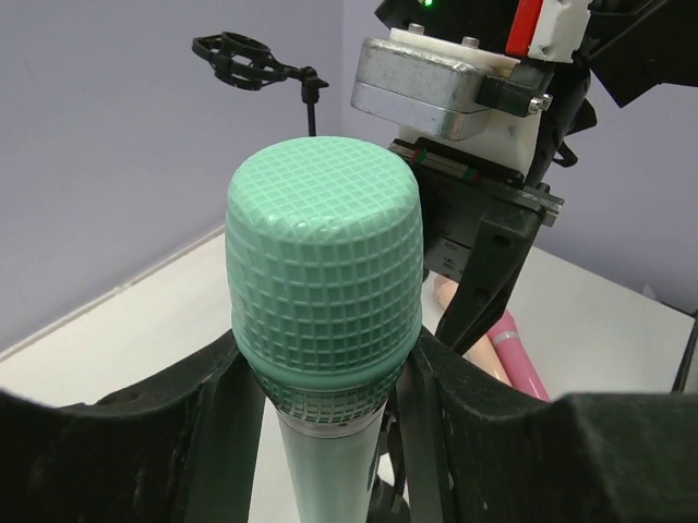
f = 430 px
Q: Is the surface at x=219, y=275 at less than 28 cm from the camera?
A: no
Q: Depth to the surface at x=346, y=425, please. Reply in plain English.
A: Estimated at 10.6 cm.
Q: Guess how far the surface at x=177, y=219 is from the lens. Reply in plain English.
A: About 71.9 cm.
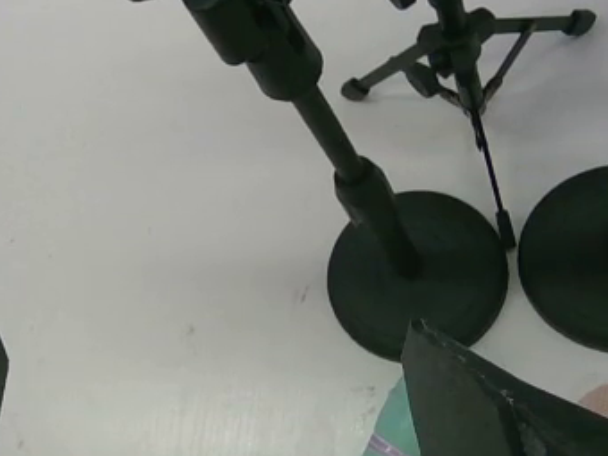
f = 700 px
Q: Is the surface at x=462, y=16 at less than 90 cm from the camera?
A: yes
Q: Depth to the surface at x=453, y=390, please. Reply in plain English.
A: Estimated at 12.0 cm.
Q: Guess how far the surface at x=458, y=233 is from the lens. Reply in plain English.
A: About 43.9 cm.
